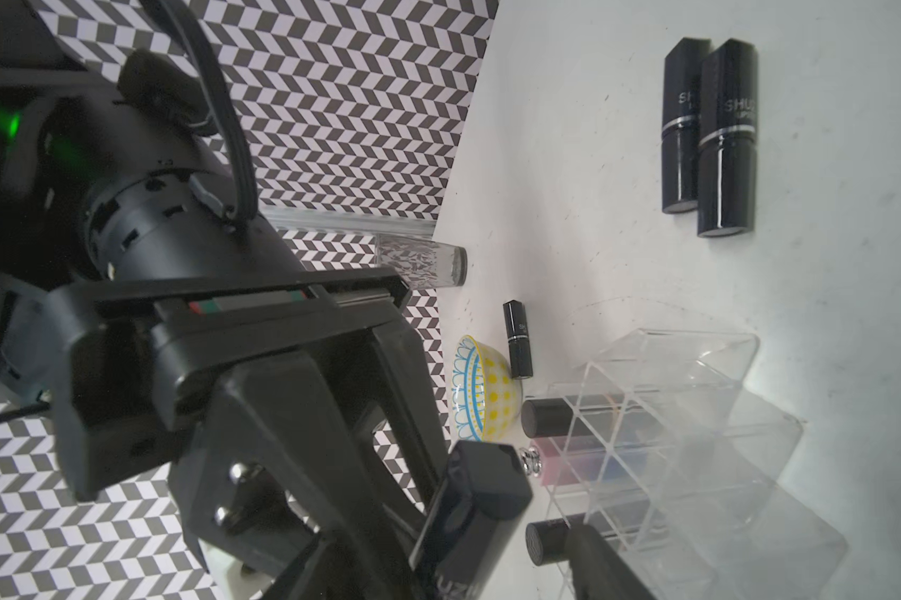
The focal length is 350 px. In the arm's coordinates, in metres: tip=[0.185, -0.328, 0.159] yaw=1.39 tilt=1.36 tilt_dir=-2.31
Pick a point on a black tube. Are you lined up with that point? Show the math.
Black tube: pixel (727, 161)
Going straight down, the gripper lands at: (829, 486)
Gap right in the picture ≈ -0.014 m
Gap up in the picture ≈ 0.120 m
Picture right, in the arm's axes = (cos(yaw), sin(yaw)) = (cos(1.39), sin(1.39)) = (0.180, 0.984)
Picture up, in the arm's axes = (-sin(yaw), cos(yaw)) = (-0.984, 0.180)
Move = gap right × picture right + gap up × picture up = -0.014 × (0.180, 0.984) + 0.120 × (-0.984, 0.180) = (-0.121, 0.008) m
Goal = tip + move = (0.185, -0.328) + (-0.121, 0.008) = (0.064, -0.320) m
Distance to move = √((-0.121)² + 0.008²) = 0.121 m
Lined up (within 0.02 m)? 0.121 ≥ 0.02, so no
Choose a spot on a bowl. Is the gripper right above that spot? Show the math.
Bowl: pixel (487, 393)
Going straight down, the gripper lands at: (829, 486)
Gap right in the picture ≈ -0.238 m
Gap up in the picture ≈ 0.012 m
Picture right, in the arm's axes = (cos(yaw), sin(yaw)) = (cos(1.39), sin(1.39)) = (0.180, 0.984)
Picture up, in the arm's axes = (-sin(yaw), cos(yaw)) = (-0.984, 0.180)
Move = gap right × picture right + gap up × picture up = -0.238 × (0.180, 0.984) + 0.012 × (-0.984, 0.180) = (-0.055, -0.232) m
Goal = tip + move = (0.185, -0.328) + (-0.055, -0.232) = (0.130, -0.560) m
Distance to move = √((-0.055)² + (-0.232)²) = 0.238 m
Lined up (within 0.02 m)? 0.238 ≥ 0.02, so no
